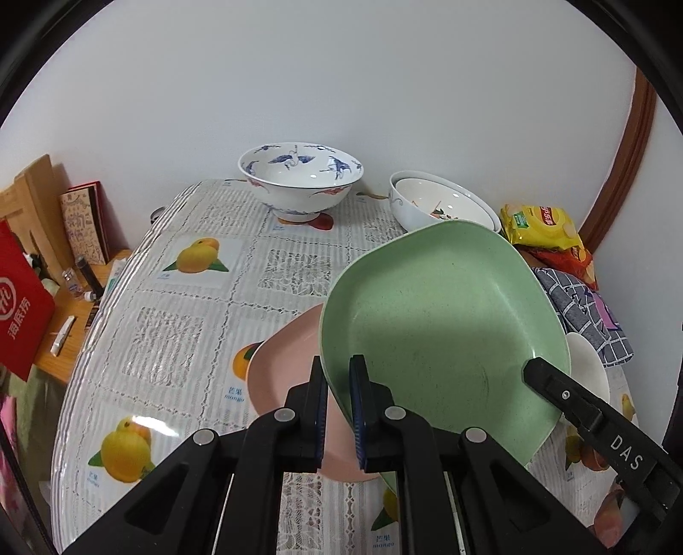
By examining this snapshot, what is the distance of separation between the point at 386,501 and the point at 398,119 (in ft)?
1.672

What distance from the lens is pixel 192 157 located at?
39.2cm

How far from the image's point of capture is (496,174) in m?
0.423

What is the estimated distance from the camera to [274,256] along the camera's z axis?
0.311 m

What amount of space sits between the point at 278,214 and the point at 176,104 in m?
0.308

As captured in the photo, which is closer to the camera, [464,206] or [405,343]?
[405,343]

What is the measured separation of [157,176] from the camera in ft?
1.333

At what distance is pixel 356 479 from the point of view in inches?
6.19

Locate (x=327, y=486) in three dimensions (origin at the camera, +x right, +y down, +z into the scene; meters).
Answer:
(-0.007, 0.142, 0.161)

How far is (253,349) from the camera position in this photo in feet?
0.747

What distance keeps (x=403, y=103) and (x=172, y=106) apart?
0.411 metres

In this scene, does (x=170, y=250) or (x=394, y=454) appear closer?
(x=394, y=454)

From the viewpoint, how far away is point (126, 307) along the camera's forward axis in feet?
0.733

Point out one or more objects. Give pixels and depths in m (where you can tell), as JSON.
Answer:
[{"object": "green plate", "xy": [439, 325], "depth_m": 0.145}, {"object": "blue-and-white crane bowl", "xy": [301, 183]}, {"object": "pink plate", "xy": [286, 363], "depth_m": 0.218}]

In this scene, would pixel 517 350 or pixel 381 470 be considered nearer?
pixel 381 470

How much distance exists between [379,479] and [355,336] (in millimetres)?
129

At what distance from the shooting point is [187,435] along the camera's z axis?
164 mm

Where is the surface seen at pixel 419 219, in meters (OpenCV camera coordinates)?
(0.108, -0.102, 0.326)
